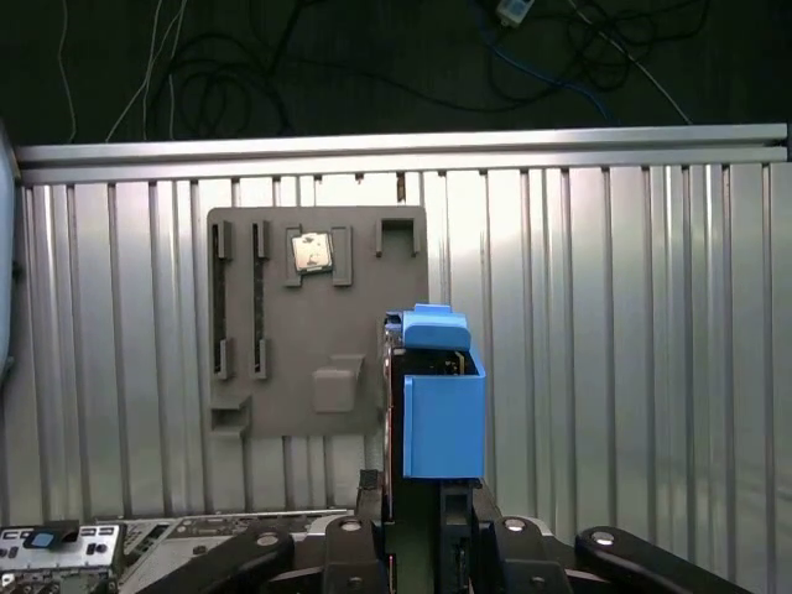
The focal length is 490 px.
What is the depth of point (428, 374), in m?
0.12
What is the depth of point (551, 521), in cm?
48.1
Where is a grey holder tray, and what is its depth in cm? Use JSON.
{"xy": [298, 303], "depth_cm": 46.5}
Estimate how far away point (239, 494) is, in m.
0.48
